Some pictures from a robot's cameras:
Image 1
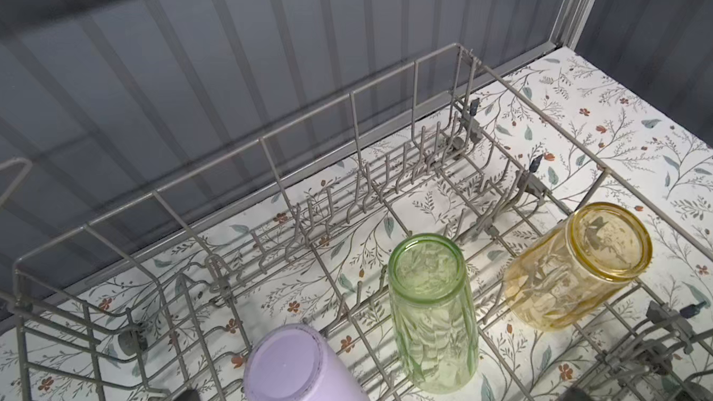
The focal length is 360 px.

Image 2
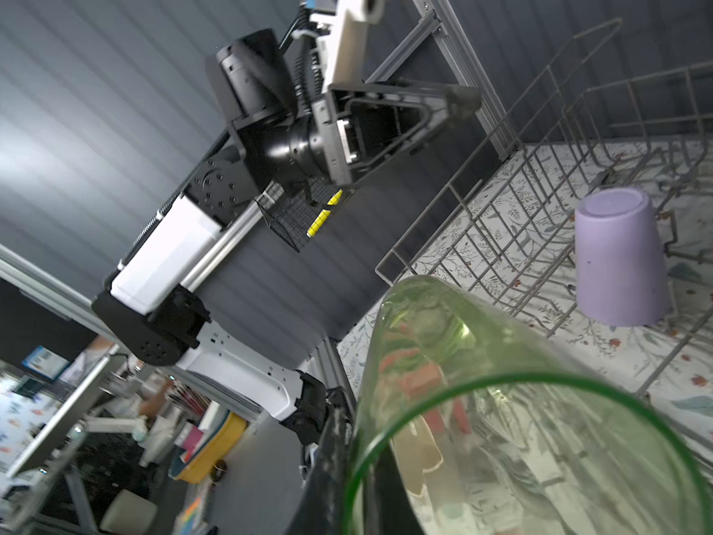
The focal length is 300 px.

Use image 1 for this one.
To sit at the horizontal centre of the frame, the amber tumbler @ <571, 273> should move left.
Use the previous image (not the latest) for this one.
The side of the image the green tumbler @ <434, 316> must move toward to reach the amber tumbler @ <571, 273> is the right.
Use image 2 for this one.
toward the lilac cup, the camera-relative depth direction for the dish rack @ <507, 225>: closer
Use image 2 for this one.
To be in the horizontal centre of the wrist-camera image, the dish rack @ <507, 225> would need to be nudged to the left.
